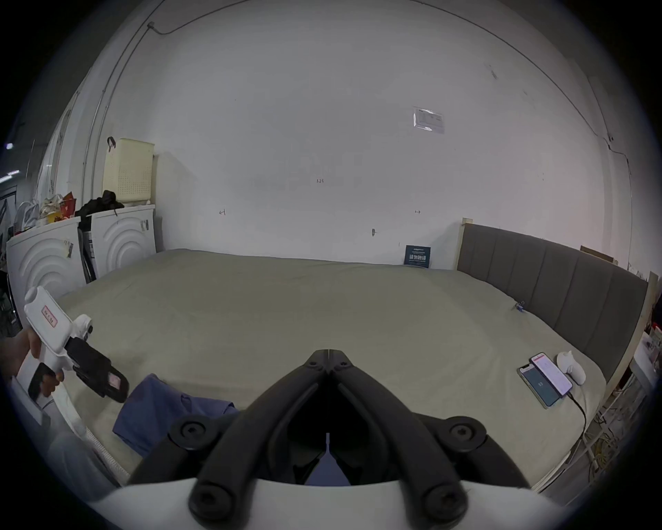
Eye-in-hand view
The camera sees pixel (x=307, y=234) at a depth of 115.8 cm.
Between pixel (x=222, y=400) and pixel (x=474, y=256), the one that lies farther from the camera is pixel (x=474, y=256).
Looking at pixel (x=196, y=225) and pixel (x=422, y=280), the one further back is pixel (x=196, y=225).
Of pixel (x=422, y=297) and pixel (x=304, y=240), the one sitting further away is pixel (x=304, y=240).
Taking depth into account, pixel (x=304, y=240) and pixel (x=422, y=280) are 70.4 cm apart.
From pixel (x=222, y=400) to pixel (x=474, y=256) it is 121.1 cm.
